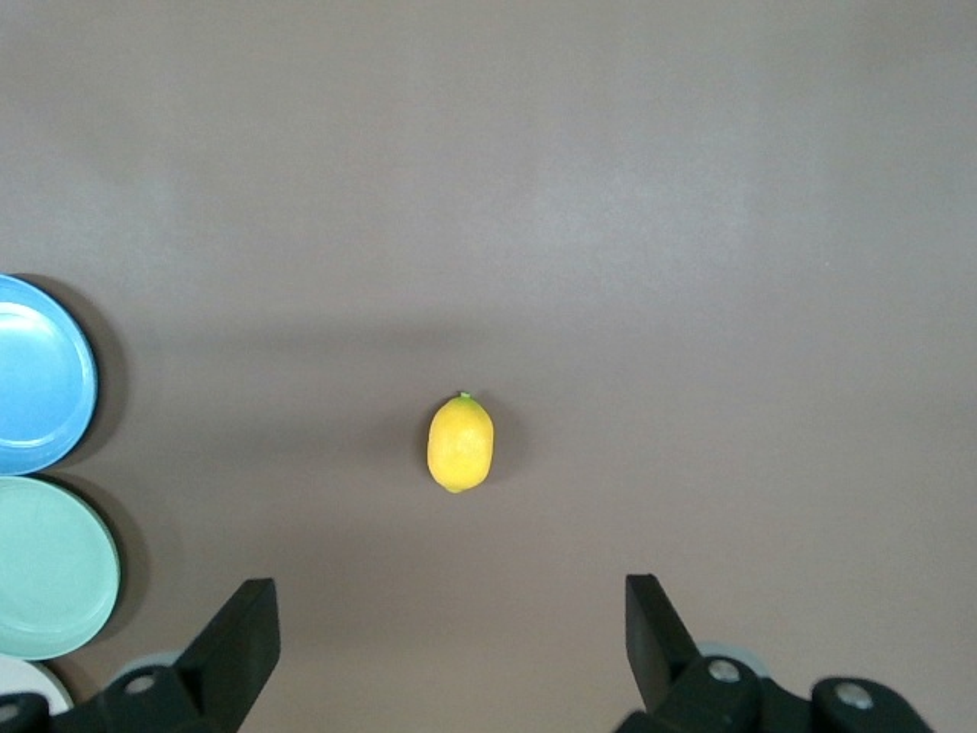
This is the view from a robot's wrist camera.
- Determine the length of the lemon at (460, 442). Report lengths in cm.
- 9.2 cm
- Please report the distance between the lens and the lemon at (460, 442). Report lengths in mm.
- 528 mm
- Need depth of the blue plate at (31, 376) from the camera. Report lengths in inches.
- 22.5 in
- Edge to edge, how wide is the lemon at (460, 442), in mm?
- 62 mm
